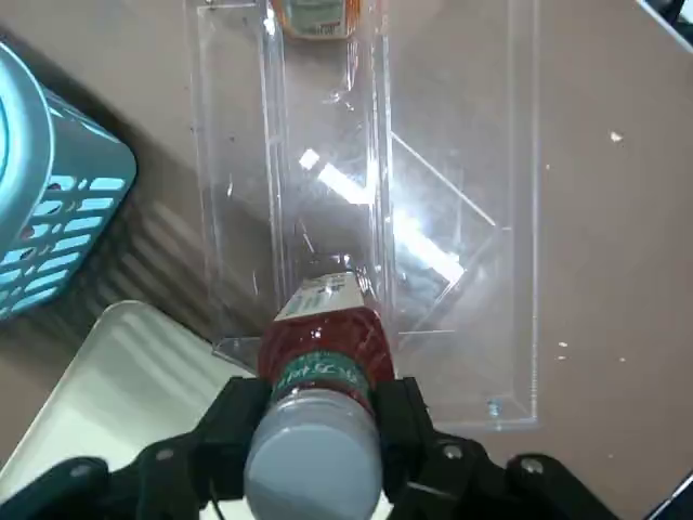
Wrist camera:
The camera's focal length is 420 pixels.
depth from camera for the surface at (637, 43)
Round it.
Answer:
37 cm
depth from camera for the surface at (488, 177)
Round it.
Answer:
38 cm
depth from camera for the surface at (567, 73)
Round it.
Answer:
37 cm
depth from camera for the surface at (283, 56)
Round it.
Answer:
37 cm
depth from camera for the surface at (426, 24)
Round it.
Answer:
37 cm
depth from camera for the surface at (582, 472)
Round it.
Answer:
42 cm
